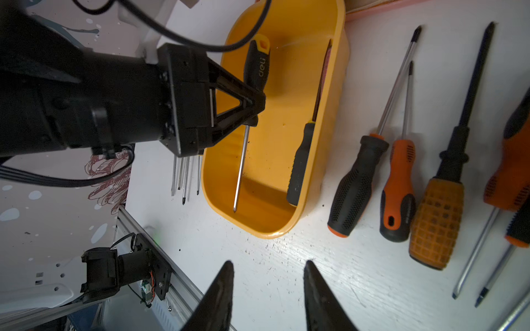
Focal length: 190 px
### left or right of the jaws: the orange-and-black screwdriver at pixel (398, 201)
Right.

### How far in front of the end effector tip, along its axis, is the orange-and-black screwdriver at pixel (398, 201)?
Approx. 66mm.

